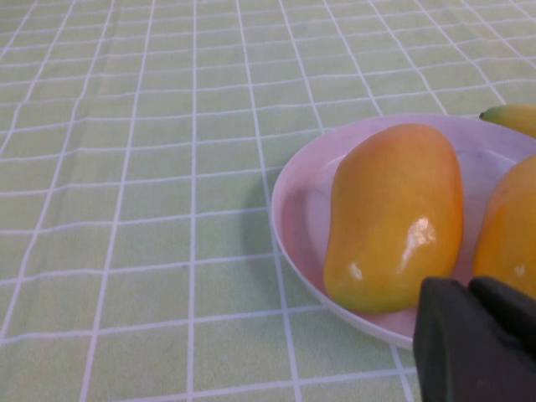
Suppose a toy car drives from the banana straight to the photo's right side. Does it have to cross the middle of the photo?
No.
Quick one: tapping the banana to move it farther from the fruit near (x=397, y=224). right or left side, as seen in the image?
Left.
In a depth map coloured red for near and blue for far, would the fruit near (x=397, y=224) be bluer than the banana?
No.
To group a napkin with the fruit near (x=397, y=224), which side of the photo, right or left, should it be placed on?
Right.
